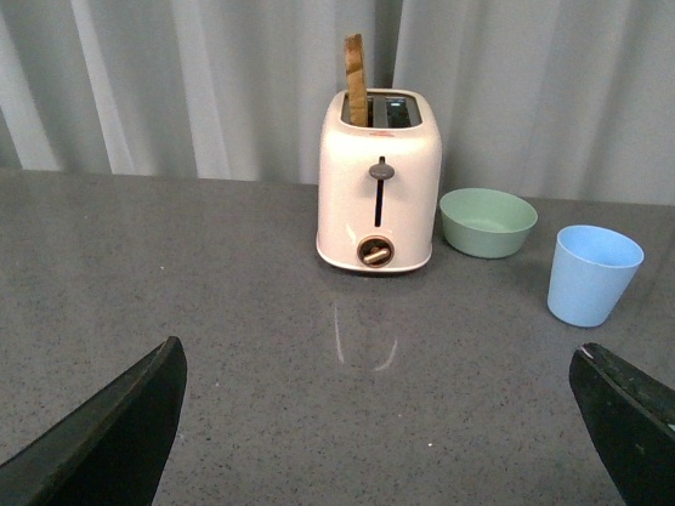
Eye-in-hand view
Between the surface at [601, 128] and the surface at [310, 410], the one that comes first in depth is the surface at [310, 410].
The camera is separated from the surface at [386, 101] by 621mm.
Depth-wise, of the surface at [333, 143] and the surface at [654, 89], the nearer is the surface at [333, 143].
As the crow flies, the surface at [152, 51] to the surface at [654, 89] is 712mm.
